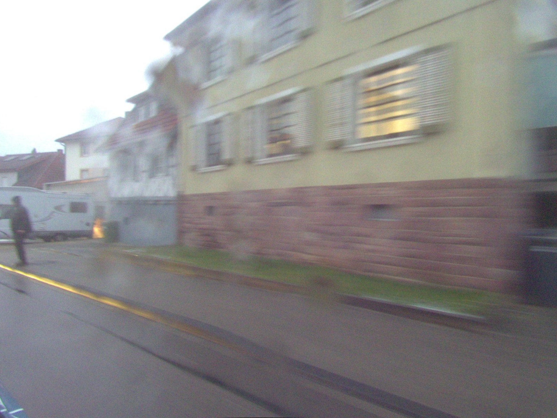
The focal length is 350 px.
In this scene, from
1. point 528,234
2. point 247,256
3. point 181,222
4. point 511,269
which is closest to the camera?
point 511,269

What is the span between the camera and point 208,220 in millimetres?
11325

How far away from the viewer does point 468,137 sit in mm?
5975

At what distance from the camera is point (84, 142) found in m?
37.3

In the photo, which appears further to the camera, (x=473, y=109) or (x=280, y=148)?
(x=280, y=148)

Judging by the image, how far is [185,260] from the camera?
8.80m

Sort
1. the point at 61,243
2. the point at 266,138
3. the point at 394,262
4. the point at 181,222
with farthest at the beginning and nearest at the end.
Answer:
the point at 61,243 → the point at 181,222 → the point at 266,138 → the point at 394,262

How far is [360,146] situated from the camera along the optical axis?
289 inches

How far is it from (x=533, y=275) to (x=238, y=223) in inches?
230

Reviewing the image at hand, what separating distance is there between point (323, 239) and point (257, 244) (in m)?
2.27

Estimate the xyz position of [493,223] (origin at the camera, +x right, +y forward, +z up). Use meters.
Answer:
(3.34, 5.57, -0.22)

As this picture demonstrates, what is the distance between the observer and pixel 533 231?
573 centimetres

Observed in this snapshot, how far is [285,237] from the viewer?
881 centimetres

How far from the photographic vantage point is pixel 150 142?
13736 millimetres

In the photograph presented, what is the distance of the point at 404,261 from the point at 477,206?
5.13 ft

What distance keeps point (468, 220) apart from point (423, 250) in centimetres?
92

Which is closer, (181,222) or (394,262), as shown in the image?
(394,262)

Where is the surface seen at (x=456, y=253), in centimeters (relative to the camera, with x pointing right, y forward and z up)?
(302, 604, -73)

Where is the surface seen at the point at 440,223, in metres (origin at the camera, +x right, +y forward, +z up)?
(2.83, 6.20, -0.25)

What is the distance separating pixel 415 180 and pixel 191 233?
7875 mm

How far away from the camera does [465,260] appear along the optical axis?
5939mm

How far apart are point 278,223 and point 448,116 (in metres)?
4.54

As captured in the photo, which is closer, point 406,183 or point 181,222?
point 406,183
